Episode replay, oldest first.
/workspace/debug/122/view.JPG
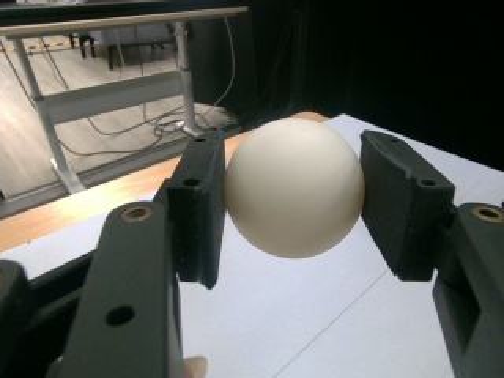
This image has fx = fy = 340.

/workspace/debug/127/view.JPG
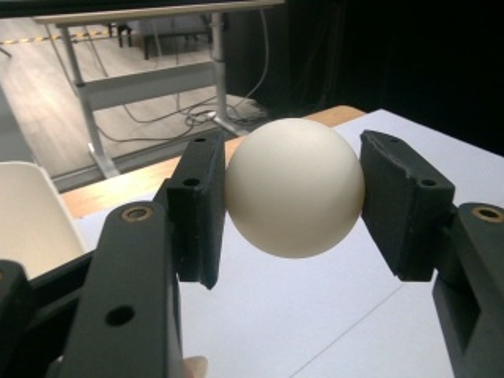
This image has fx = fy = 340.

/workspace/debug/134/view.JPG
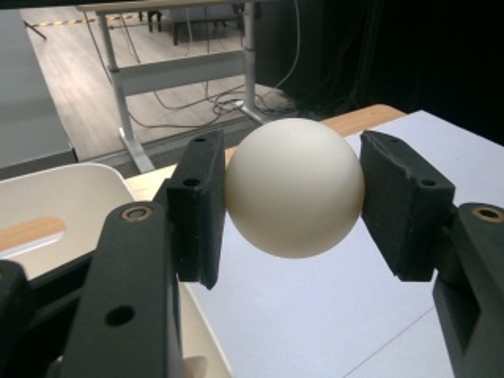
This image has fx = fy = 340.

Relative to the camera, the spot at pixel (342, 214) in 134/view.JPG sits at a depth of 105 mm.
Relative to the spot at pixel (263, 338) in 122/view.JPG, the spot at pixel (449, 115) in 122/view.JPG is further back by 872 mm.
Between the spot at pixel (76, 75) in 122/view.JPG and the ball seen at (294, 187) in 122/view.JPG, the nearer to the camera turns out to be the ball seen at (294, 187) in 122/view.JPG.
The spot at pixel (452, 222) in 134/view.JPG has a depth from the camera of 77 mm.
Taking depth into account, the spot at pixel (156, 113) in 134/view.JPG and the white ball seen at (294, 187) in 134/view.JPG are 2299 mm apart.
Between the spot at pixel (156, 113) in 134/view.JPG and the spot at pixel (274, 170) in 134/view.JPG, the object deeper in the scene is the spot at pixel (156, 113) in 134/view.JPG.
